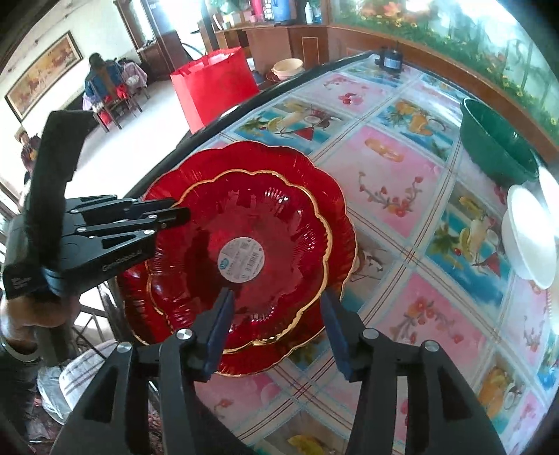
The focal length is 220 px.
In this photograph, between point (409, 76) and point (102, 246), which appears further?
point (409, 76)

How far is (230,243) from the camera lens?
0.195 metres

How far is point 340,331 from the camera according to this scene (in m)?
0.078

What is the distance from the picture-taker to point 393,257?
0.569ft

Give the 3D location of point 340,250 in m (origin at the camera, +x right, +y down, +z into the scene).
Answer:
(0.042, 0.009, 0.140)

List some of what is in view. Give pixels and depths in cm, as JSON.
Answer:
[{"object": "stacked red plates", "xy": [252, 224], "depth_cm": 19.8}]

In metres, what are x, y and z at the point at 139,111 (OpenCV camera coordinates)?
(-1.951, -1.781, 2.204)

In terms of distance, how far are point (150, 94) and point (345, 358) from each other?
4.029 meters

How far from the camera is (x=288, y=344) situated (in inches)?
4.54

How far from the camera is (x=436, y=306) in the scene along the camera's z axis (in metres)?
0.146

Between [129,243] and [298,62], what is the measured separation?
3.529 ft

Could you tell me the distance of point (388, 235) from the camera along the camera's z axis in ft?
0.601

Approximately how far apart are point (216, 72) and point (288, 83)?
264 millimetres

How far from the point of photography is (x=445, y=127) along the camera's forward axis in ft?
0.796

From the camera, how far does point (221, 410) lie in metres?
0.132

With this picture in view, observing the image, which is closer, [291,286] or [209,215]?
[291,286]

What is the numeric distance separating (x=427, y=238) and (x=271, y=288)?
158 millimetres

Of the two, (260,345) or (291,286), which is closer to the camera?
(260,345)
